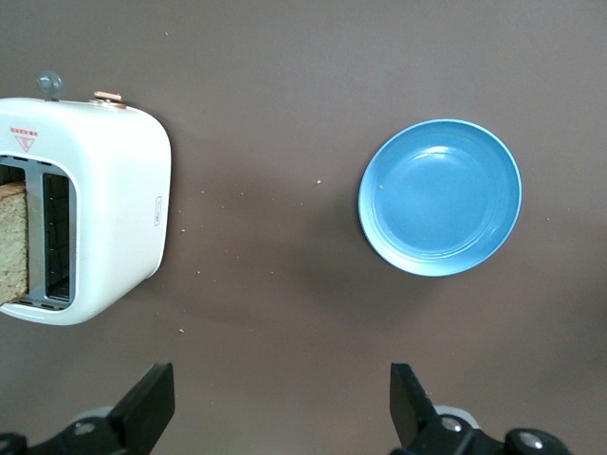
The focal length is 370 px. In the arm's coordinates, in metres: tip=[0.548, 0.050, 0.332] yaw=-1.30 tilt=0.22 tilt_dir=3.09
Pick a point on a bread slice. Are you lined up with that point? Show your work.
Bread slice: at (13, 206)
Going straight down, the gripper lands at: (316, 202)
Gap right in the image: about -0.267 m
Gap up in the image: about 0.039 m
Image right, in the arm's axes = (cos(yaw), sin(yaw)) = (cos(-1.30), sin(-1.30)) = (0.267, -0.964)
Image up, in the arm's axes = (-sin(yaw), cos(yaw)) = (0.964, 0.267)
Move = gap right * image right + gap up * image up = -0.267 * (0.267, -0.964) + 0.039 * (0.964, 0.267) = (-0.034, 0.268) m
Target = tip + move = (0.548, 0.050) + (-0.034, 0.268) = (0.514, 0.318) m
Distance to move = sqrt((-0.034)^2 + 0.268^2) = 0.270 m
Lined up (within 0.02 m)? 0.270 >= 0.02, so no
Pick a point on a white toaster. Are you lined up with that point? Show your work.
White toaster: at (91, 160)
Going straight down, the gripper lands at: (316, 202)
Gap right in the image: about -0.195 m
Gap up in the image: about 0.077 m
Image right, in the arm's axes = (cos(yaw), sin(yaw)) = (cos(-1.30), sin(-1.30)) = (0.267, -0.964)
Image up, in the arm's axes = (-sin(yaw), cos(yaw)) = (0.964, 0.267)
Move = gap right * image right + gap up * image up = -0.195 * (0.267, -0.964) + 0.077 * (0.964, 0.267) = (0.022, 0.209) m
Target = tip + move = (0.548, 0.050) + (0.022, 0.209) = (0.570, 0.259) m
Distance to move = sqrt(0.022^2 + 0.209^2) = 0.210 m
Lined up (within 0.02 m)? 0.210 >= 0.02, so no
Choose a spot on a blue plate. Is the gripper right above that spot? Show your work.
Blue plate: at (439, 198)
Going straight down, the gripper lands at: (316, 202)
Gap right in the image: about 0.158 m
Gap up in the image: about 0.006 m
Image right, in the arm's axes = (cos(yaw), sin(yaw)) = (cos(-1.30), sin(-1.30)) = (0.267, -0.964)
Image up, in the arm's axes = (-sin(yaw), cos(yaw)) = (0.964, 0.267)
Move = gap right * image right + gap up * image up = 0.158 * (0.267, -0.964) + 0.006 * (0.964, 0.267) = (0.048, -0.151) m
Target = tip + move = (0.548, 0.050) + (0.048, -0.151) = (0.596, -0.101) m
Distance to move = sqrt(0.048^2 + (-0.151)^2) = 0.158 m
Lined up (within 0.02 m)? 0.158 >= 0.02, so no
